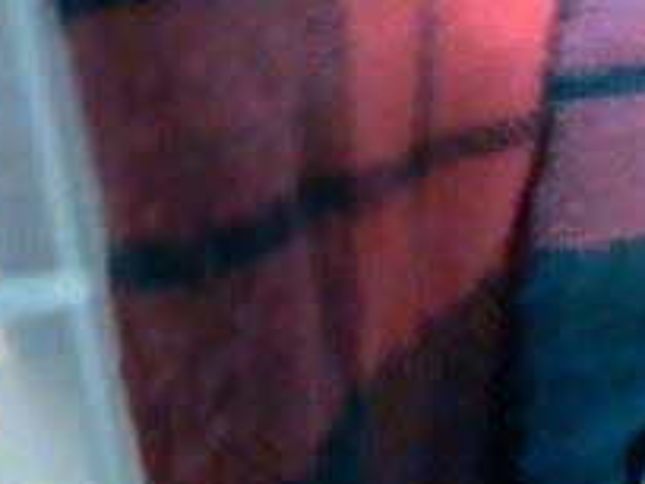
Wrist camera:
Measured from the camera, the spot at pixel (358, 7) is 19.2cm away.
A string stretched from the spot at pixel (545, 295) to the spot at pixel (358, 7) would measure 6.3cm.
The spot at pixel (545, 295) lies at roughly 19.1cm from the camera.
In this image, the depth of the spot at pixel (624, 431) is roughly 18.9cm.
A string stretched from the spot at pixel (618, 450) to the spot at pixel (526, 197) would measure 4.8cm.
The camera sees the spot at pixel (526, 197) at a depth of 19.4cm.
The spot at pixel (611, 121) lies at roughly 19.7cm from the camera.
